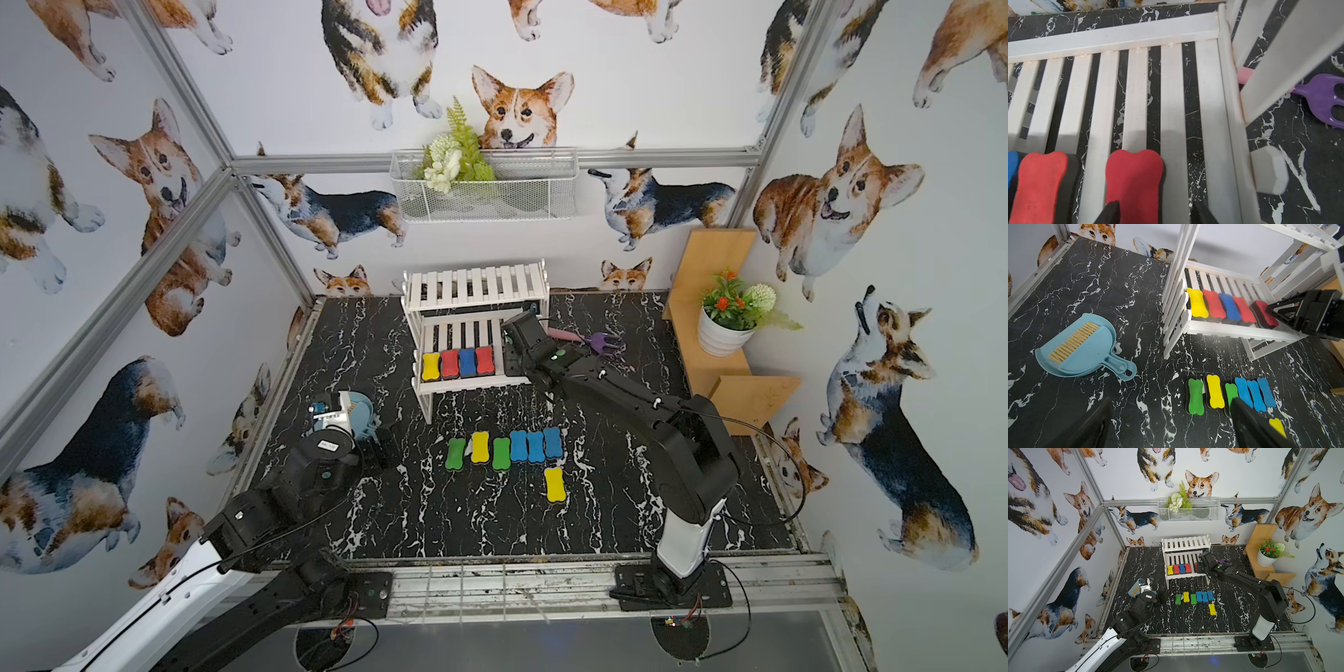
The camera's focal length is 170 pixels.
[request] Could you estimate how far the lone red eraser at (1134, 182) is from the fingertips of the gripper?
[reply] 2.2 cm.
